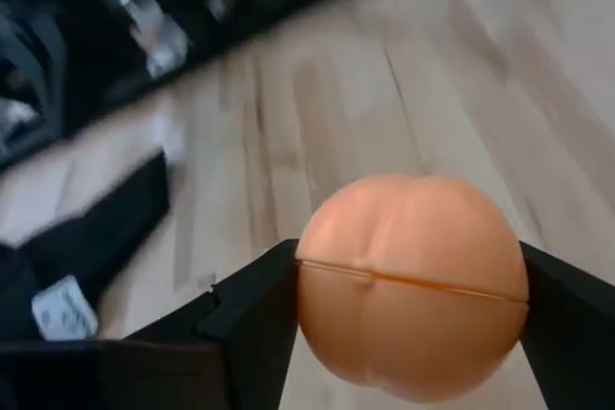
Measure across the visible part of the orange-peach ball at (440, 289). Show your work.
Actual span ~ 4.8 cm
Opposite edges: (296, 289), (528, 289)
Apparent span = 528 - 296 = 232 px
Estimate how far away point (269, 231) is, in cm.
30.0
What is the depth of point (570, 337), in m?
0.076
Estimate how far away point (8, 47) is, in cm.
25.1
